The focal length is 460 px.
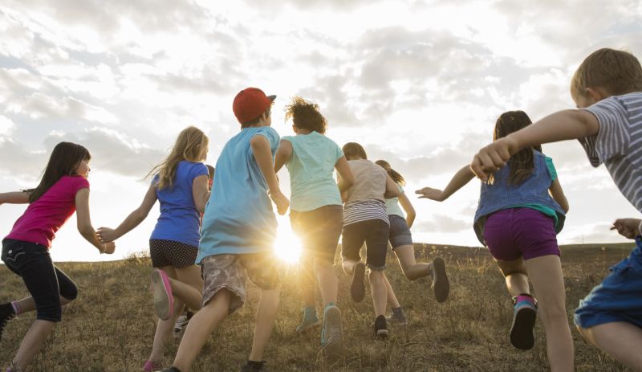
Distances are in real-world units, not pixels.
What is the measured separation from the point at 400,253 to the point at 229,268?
9.99ft

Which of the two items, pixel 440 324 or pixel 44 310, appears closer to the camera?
pixel 44 310

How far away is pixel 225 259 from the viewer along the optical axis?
340 centimetres

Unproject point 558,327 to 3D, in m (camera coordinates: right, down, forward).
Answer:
(1.53, 0.91, 2.99)

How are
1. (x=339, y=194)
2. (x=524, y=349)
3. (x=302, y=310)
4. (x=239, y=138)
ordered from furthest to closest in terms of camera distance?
(x=302, y=310)
(x=339, y=194)
(x=239, y=138)
(x=524, y=349)

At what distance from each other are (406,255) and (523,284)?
7.95 ft

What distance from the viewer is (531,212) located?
3.21 m

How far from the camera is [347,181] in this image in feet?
17.3

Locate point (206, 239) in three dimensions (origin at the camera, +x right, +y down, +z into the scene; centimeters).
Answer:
(-86, 40, 349)

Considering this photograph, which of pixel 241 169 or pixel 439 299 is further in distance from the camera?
pixel 439 299

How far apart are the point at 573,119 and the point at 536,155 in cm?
172

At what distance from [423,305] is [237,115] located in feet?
13.7

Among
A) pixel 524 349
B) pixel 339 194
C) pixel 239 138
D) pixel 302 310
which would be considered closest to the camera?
pixel 524 349

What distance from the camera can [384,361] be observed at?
168 inches

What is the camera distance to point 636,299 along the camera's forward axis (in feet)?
6.47

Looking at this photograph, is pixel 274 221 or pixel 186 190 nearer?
pixel 274 221

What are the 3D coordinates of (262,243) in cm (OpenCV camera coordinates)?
(-44, 44, 353)

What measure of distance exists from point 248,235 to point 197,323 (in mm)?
711

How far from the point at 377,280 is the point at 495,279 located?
4.08m

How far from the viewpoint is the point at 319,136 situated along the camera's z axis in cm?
508

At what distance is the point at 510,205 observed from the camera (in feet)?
10.7

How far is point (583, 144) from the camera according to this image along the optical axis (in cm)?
206

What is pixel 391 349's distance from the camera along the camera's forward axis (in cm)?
440
